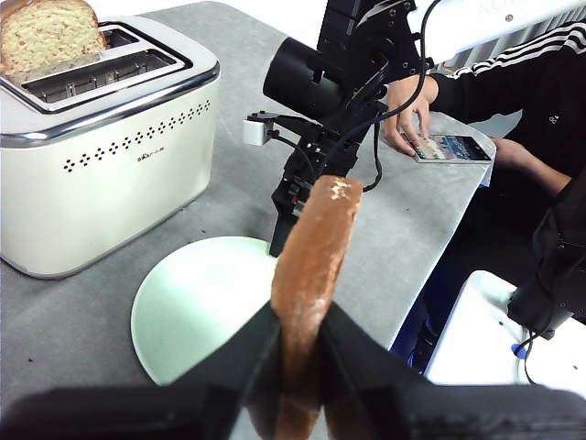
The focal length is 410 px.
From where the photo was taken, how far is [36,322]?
0.387 meters

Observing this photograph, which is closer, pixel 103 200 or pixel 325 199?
pixel 325 199

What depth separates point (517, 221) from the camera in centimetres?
100.3

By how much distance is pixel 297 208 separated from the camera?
0.455 meters

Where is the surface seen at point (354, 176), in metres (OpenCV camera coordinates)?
(0.088, -0.071, 0.667)

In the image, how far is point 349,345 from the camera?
0.094 meters

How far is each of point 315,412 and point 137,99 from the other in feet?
1.069

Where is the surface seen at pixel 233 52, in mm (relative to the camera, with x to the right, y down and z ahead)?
(-140, -357, 888)

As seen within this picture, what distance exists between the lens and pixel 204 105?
437 millimetres

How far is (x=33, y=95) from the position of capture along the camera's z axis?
0.327m

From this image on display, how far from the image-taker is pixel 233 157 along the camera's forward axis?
630 mm

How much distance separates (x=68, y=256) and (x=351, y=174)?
16.56 inches

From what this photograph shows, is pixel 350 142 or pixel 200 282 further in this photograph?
pixel 200 282

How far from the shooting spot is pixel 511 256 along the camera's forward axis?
3.075 feet

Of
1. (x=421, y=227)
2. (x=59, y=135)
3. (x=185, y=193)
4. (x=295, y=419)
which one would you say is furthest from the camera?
(x=421, y=227)

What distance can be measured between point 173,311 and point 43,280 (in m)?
0.133

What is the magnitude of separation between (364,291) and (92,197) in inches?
12.29
